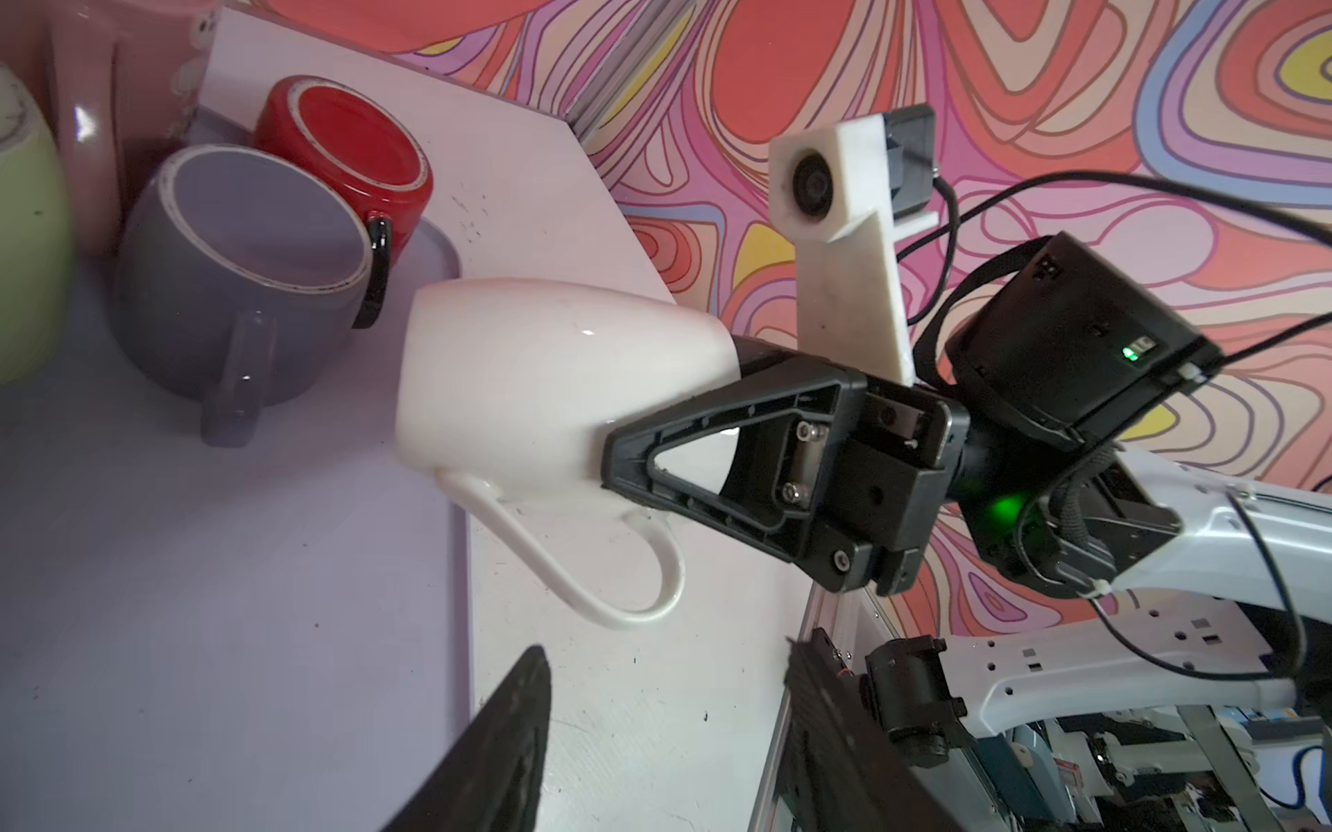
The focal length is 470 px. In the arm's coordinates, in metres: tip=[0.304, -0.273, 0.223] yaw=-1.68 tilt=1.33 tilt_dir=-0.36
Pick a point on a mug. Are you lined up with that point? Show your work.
Mug: pixel (540, 382)
Where the gripper would land if lowered vertically: (313, 792)
Offset right in the image ≈ -0.035 m, ignoring height (the point only appears right of the landing spot because of the viewpoint)
Offset up in the image ≈ 0.065 m
Image right, in the arm's axes = (cos(yaw), sin(yaw)) = (cos(-1.68), sin(-1.68)) = (-0.109, -0.994)
Image up, in the arm's axes = (-sin(yaw), cos(yaw)) = (0.994, -0.109)
Move = offset right × image right + offset up × image up = -0.035 × (-0.109, -0.994) + 0.065 × (0.994, -0.109) = (0.068, 0.028) m
Goal = tip + move = (0.304, -0.273) + (0.068, 0.028) = (0.372, -0.245) m
Distance to move = √(0.068² + 0.028²) = 0.074 m
Lined up (within 0.02 m)? 0.074 ≥ 0.02, so no
